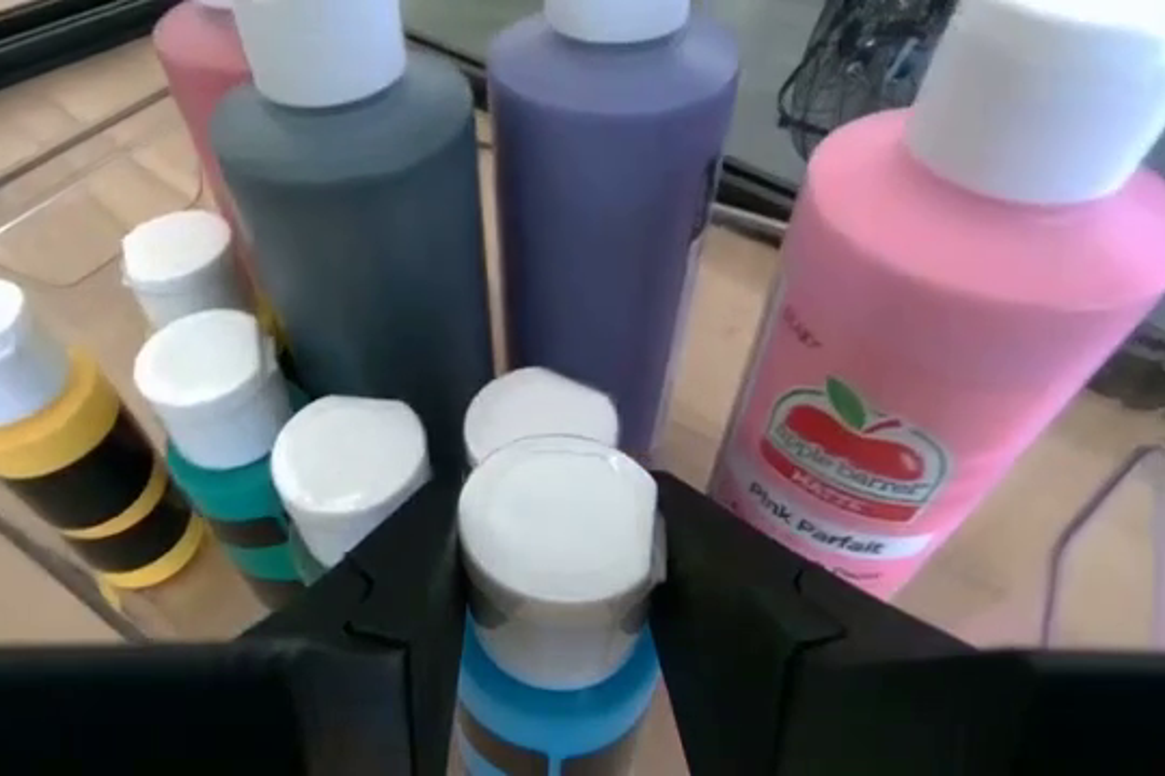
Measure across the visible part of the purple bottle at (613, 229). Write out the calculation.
True span ~ 4.3 cm
Opposite edges: (501, 229), (702, 229)
Span in the image = 702 - 501 = 201 px
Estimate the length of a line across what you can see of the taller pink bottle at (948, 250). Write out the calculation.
True span ~ 5.0 cm
Opposite edges: (826, 142), (1088, 373)
Span in the image = sqrt((1088 - 826)**2 + (373 - 142)**2) = 349 px
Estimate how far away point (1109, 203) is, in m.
0.091
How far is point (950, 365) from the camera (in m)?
0.098
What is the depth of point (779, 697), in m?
0.063
